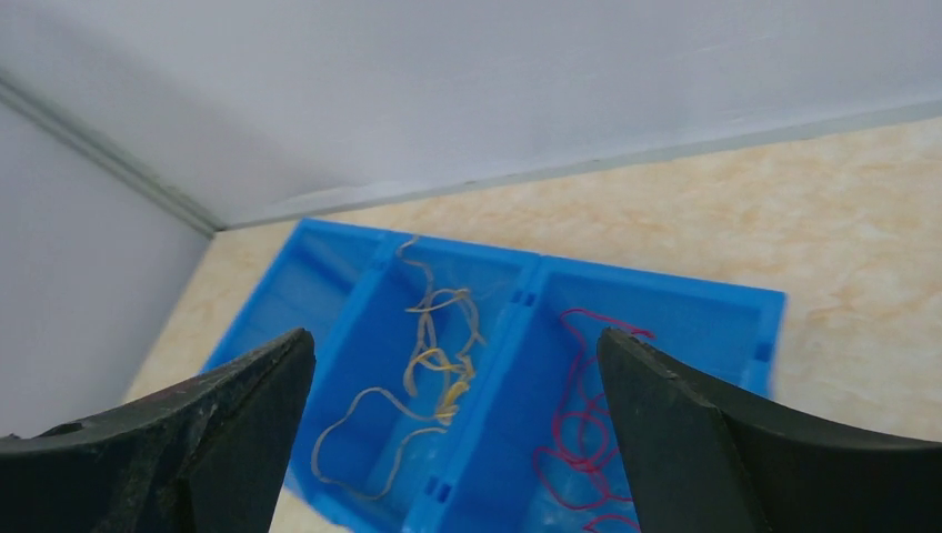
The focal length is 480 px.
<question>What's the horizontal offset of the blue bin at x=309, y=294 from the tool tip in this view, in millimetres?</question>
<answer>Left: 177 mm.</answer>
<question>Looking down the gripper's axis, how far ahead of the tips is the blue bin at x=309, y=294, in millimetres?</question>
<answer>246 mm.</answer>
